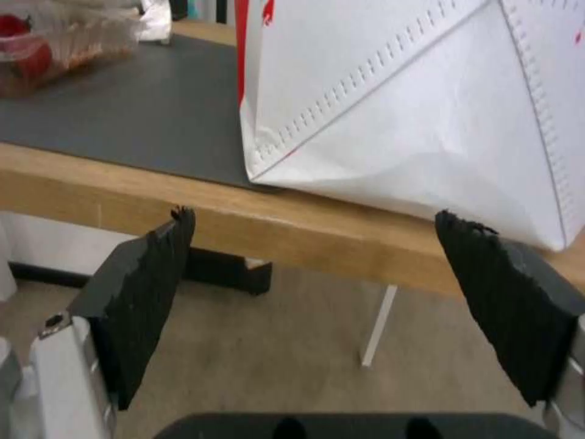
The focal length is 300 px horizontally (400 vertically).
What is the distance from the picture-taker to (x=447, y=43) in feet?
0.459

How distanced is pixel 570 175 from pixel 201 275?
124.1cm

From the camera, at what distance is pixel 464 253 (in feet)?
0.355

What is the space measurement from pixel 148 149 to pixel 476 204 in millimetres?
207

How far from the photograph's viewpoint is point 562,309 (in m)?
0.074

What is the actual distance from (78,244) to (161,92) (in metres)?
1.071

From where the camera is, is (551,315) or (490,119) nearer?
(551,315)

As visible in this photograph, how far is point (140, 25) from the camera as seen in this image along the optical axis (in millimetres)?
374

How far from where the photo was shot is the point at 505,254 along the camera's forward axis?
0.092 metres

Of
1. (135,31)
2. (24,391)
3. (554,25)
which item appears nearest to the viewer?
(24,391)

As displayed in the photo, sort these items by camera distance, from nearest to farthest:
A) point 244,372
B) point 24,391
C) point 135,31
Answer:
1. point 24,391
2. point 135,31
3. point 244,372

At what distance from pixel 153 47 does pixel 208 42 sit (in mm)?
114

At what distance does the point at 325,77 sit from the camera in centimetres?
15.3

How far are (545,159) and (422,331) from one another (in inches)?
49.81

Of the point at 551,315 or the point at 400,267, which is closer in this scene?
the point at 551,315

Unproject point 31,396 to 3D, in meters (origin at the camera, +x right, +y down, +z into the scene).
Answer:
(-0.059, 0.030, 0.066)

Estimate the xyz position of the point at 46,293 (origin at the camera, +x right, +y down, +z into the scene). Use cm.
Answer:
(-93.9, 21.0, 111.2)

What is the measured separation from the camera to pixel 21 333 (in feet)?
3.285

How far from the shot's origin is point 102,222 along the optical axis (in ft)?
0.548

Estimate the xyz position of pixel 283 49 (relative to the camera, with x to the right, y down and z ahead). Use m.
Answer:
(-0.006, -0.066, 0.153)

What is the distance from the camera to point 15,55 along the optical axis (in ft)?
0.685

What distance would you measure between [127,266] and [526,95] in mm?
181

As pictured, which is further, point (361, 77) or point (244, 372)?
point (244, 372)
